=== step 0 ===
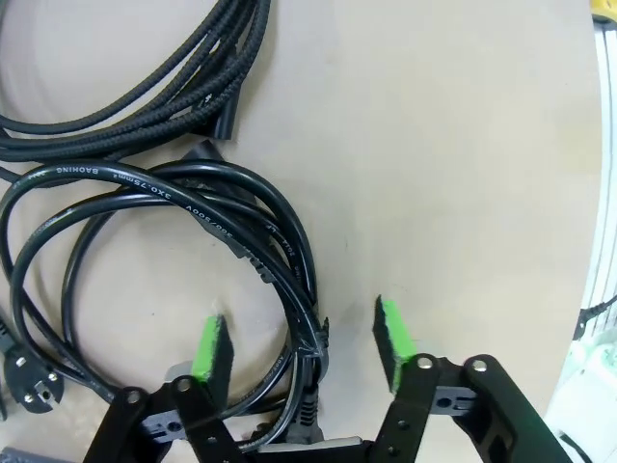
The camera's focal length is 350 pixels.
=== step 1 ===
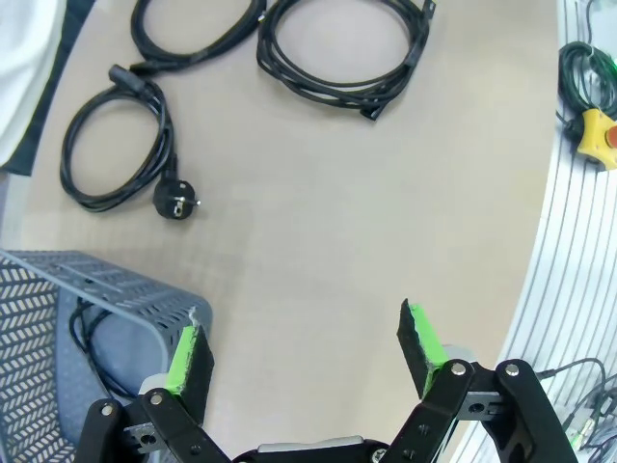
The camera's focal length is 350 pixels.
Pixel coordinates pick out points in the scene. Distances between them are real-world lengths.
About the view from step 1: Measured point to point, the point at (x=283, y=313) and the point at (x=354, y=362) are 0.086 meters apart.
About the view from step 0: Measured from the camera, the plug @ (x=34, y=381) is 0.134 meters away.
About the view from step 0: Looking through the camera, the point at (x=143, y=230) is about 0.142 meters away.
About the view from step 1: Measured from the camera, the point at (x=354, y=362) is 0.330 meters away.
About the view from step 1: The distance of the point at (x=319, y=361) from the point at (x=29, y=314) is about 0.328 meters.
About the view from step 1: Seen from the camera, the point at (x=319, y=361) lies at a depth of 0.332 meters.
